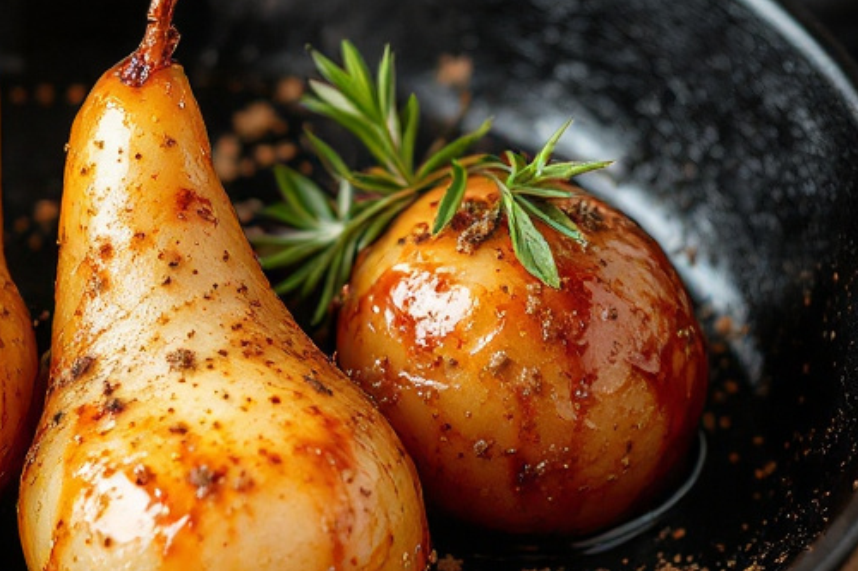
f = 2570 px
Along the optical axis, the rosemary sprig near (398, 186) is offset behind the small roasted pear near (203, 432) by 66 mm.
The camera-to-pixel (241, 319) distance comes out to 412 mm.
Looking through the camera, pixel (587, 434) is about 415 mm away.
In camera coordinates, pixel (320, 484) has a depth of 382 mm.
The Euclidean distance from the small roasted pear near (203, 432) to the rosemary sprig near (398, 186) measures 86 mm.
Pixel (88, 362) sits 410 mm from the camera.
